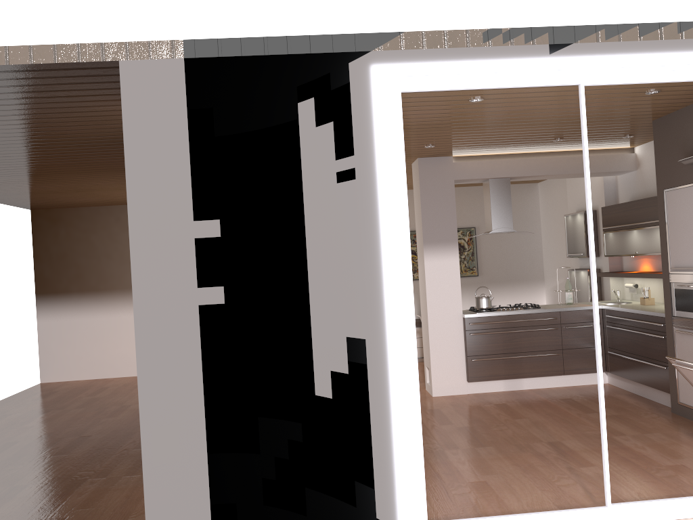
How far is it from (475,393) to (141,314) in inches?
180

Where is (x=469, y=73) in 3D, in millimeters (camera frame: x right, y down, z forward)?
(683, -1037, 3338)

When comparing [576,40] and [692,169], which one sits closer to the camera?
[576,40]

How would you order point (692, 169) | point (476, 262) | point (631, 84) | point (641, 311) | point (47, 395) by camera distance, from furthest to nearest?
point (476, 262) > point (47, 395) > point (641, 311) > point (692, 169) > point (631, 84)

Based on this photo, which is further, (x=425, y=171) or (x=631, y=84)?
(x=425, y=171)

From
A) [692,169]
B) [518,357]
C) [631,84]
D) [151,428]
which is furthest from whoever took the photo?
[518,357]

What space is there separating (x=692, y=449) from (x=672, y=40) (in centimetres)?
298

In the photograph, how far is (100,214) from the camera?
371 inches

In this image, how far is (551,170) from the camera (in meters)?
6.88

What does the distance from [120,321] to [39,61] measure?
6843mm

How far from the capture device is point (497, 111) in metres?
4.83

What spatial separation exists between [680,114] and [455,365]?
336 centimetres

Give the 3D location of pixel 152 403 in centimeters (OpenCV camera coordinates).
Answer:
(-103, 76, 319)

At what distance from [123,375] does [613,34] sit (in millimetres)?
8427

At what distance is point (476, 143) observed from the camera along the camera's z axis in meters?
6.16

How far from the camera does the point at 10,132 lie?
15.0 ft

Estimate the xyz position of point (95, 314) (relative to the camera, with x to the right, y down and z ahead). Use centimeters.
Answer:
(-393, 85, 940)

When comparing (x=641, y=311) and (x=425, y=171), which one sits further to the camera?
(x=425, y=171)

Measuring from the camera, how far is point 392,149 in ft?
10.9

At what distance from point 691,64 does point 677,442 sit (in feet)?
9.52

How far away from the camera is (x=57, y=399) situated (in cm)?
792

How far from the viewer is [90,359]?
9.39m

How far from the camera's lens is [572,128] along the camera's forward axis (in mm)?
5707
